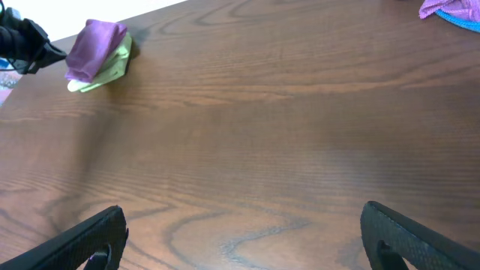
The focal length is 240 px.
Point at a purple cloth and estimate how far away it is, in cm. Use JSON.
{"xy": [100, 37], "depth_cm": 54.9}
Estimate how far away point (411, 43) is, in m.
0.338
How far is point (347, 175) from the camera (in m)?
0.292
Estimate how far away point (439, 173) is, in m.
0.257
